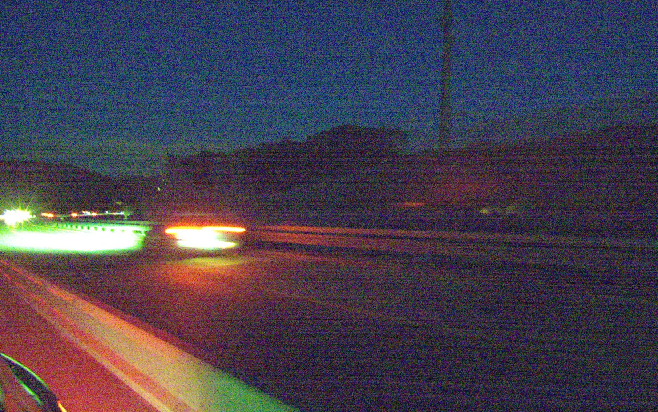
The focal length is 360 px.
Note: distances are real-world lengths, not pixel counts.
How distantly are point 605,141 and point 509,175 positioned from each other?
1729 centimetres

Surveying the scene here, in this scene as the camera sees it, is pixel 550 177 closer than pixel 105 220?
No

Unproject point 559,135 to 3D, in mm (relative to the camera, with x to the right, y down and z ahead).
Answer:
(48567, -14343, 77328)

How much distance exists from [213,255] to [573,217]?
196 feet

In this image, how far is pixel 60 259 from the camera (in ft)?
37.5

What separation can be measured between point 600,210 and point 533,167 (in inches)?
780

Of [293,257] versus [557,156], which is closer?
[293,257]

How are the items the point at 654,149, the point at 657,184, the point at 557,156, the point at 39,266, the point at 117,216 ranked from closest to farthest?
the point at 39,266, the point at 117,216, the point at 657,184, the point at 654,149, the point at 557,156

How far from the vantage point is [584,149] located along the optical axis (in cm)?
6943

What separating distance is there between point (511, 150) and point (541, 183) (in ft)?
51.1

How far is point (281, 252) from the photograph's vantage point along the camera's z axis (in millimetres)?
12180

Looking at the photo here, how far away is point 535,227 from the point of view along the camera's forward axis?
55.7 meters

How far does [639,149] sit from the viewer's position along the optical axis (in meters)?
63.2

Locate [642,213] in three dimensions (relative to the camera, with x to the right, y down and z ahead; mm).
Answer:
(42256, 1022, 49651)

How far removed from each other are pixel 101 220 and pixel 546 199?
65089 mm

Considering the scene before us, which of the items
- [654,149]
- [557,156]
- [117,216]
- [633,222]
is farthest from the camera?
[557,156]

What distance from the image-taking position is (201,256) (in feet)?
31.3

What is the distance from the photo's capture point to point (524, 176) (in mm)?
70290

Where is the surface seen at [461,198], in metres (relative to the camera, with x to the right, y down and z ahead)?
(26.56, -1.53, 73.18)

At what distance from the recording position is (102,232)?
25.4m

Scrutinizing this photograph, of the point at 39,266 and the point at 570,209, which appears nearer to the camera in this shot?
the point at 39,266

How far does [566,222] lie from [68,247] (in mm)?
60014

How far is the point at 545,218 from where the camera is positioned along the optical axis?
5663 centimetres
